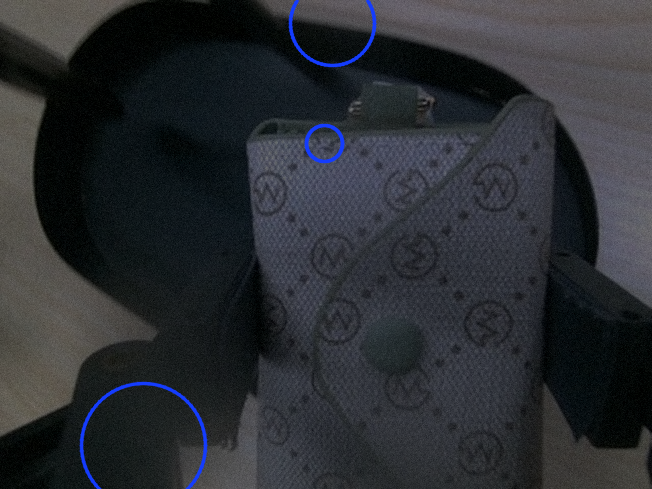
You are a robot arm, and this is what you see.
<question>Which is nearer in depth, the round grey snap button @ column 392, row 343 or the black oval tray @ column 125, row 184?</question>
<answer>the round grey snap button</answer>
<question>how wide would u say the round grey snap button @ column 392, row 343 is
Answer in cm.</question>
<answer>~1.0 centimetres</answer>
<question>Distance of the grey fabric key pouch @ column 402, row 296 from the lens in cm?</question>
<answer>~7.9 centimetres</answer>
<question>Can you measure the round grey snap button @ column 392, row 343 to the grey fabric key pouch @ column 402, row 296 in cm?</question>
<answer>~0.8 centimetres</answer>
